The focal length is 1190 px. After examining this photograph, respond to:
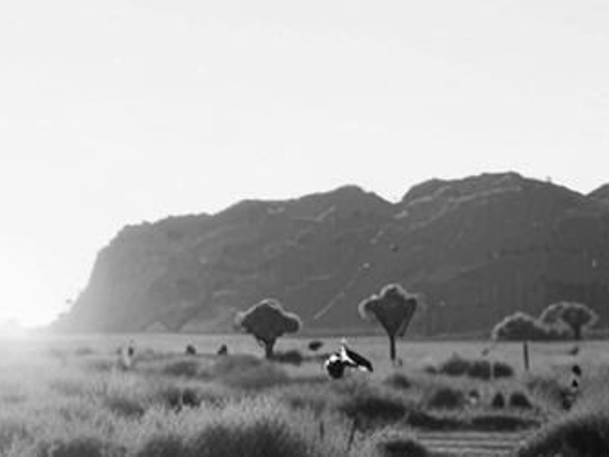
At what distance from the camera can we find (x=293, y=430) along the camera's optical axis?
1380 centimetres

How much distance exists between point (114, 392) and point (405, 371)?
18.1 meters

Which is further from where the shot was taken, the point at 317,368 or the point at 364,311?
the point at 364,311

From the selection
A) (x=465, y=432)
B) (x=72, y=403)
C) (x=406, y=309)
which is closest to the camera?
(x=72, y=403)

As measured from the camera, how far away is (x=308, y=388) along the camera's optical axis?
3054 centimetres

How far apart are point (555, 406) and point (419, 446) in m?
10.9

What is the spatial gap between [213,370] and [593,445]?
28.8 meters

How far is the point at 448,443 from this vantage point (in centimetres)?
2313

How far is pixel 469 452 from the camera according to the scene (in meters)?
21.0

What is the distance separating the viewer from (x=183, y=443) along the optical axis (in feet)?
42.1

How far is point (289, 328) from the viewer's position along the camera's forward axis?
6764 centimetres

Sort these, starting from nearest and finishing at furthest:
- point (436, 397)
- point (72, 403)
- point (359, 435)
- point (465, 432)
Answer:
point (359, 435), point (72, 403), point (465, 432), point (436, 397)

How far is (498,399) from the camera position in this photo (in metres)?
31.1

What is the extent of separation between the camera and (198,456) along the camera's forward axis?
12.7 m

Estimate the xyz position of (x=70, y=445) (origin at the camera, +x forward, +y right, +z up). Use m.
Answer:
(12.57, -2.49, -2.30)

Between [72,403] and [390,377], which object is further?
[390,377]

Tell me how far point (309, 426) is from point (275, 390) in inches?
622

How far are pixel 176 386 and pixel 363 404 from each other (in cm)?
494

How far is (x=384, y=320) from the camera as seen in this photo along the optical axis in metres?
73.3

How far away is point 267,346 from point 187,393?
1440 inches

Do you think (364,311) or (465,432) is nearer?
(465,432)

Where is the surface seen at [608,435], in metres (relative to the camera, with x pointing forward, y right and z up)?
(17.65, 4.45, -3.05)

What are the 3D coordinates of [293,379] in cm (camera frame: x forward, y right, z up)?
(3745, -35, -474)
